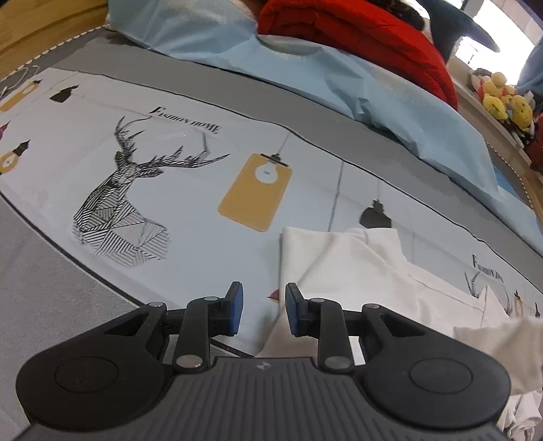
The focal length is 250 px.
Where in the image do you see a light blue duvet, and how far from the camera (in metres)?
(339,75), 0.479 metres

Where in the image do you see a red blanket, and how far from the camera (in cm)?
(356, 34), 42.1 cm

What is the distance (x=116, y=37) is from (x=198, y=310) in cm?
89.1

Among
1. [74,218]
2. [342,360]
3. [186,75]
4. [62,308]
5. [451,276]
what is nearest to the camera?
[342,360]

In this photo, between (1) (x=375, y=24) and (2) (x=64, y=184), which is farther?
(1) (x=375, y=24)

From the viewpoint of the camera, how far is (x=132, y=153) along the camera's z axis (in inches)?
11.64

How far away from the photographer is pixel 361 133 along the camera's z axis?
18.30 inches

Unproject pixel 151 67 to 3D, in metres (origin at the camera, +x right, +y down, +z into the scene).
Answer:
(-0.257, -0.358, 0.442)

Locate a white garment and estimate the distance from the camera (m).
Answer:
(356, 271), 0.238 m

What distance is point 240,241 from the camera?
26.7 centimetres

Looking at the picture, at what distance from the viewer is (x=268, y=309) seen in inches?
9.21

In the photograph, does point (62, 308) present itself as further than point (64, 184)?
No

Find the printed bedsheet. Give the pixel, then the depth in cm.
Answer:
(136, 190), 26.8 cm

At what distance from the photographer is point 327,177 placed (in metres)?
0.358

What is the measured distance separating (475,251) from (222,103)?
55.6 centimetres

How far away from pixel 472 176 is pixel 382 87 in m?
0.306

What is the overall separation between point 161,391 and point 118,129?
382mm

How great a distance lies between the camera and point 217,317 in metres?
0.101

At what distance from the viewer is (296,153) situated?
1.215ft

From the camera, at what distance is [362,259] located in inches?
9.75

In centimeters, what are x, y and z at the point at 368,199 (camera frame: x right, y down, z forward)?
(15.4, -4.1, 35.7)
